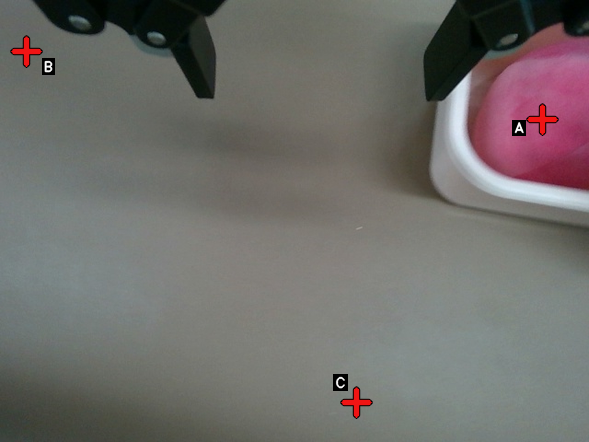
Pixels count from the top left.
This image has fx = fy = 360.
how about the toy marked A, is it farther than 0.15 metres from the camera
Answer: yes
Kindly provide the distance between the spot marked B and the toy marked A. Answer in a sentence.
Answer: I get 0.682 metres.
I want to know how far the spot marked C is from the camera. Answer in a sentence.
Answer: It's about 0.411 metres away.
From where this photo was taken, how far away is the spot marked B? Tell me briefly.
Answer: Approximately 0.520 metres.
